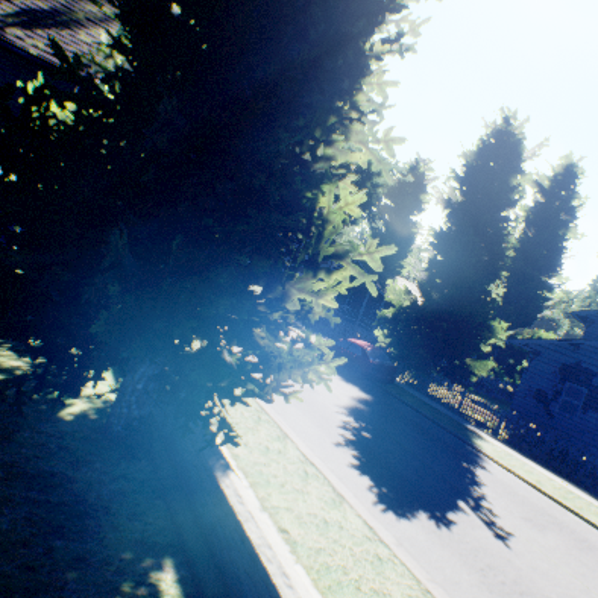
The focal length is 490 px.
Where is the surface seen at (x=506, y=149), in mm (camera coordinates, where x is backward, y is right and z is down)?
(-23942, 10874, -7807)

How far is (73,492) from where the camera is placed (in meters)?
7.06

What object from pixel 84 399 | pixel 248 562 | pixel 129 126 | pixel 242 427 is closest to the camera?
pixel 248 562

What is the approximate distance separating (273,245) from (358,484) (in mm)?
5871

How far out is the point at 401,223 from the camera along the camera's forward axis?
5464cm

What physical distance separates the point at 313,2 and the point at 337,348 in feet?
60.5

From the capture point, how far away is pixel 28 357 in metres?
11.5

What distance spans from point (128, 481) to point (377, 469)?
6.18 metres

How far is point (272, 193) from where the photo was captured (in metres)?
6.50

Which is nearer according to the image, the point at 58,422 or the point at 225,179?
the point at 225,179

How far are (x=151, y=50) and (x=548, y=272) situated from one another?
49124 millimetres

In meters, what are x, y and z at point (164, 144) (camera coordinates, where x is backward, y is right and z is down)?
(-6.62, -1.69, -2.01)

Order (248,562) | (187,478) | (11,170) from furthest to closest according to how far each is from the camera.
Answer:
(187,478) → (11,170) → (248,562)

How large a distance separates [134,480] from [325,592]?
11.0 ft

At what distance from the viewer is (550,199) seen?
154 ft

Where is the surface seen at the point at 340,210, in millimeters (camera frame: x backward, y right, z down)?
(-6845, 629, -1259)

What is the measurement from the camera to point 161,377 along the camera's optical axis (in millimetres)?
9178

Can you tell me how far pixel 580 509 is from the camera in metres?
14.0

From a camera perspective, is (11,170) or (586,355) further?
(586,355)

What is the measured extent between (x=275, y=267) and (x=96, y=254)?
2521 mm

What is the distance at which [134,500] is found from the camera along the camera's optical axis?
7315 mm

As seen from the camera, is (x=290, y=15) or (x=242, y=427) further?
(x=242, y=427)

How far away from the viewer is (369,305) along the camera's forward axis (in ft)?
164
